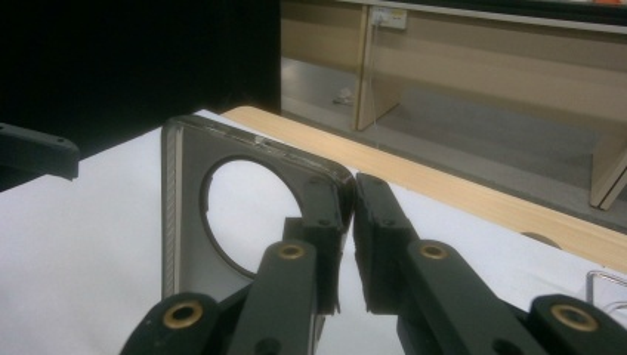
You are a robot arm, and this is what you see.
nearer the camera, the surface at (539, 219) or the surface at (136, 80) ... the surface at (539, 219)
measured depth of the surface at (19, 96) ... 0.84 m
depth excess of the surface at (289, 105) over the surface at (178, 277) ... 2.04 m
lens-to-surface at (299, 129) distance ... 0.58 m
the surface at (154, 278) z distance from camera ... 0.29 m
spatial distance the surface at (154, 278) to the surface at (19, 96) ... 0.88 m
